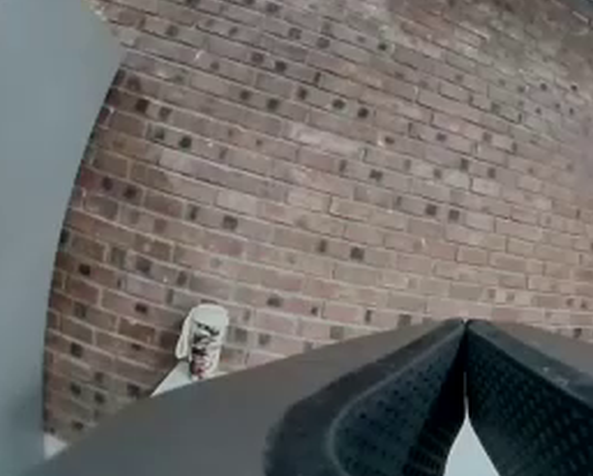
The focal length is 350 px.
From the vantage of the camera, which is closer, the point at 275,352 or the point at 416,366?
the point at 416,366

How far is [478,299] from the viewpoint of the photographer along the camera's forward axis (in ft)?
3.364

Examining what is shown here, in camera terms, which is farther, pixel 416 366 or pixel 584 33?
pixel 584 33

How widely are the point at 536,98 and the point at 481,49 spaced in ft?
0.948

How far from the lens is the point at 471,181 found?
3.300ft

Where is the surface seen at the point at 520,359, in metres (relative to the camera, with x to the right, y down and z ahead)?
(0.052, 0.034, 0.075)

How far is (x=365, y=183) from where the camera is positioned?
1008mm

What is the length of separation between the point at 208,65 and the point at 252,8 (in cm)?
22.5

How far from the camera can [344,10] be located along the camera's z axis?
97.9 centimetres

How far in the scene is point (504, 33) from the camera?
0.976m

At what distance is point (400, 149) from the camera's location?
39.42 inches

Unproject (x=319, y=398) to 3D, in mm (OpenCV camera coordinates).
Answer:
(3, 35, 78)

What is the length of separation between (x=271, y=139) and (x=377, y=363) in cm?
96.8

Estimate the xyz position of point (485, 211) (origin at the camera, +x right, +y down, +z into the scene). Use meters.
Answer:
(0.592, -0.068, 1.009)

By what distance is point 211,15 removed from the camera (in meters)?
0.984

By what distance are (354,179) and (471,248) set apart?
1.429 ft

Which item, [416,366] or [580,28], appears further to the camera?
[580,28]

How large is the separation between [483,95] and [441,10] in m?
0.353

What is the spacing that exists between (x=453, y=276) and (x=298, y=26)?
0.916 m

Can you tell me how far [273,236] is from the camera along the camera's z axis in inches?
40.06

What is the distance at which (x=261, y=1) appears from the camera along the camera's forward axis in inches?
38.61
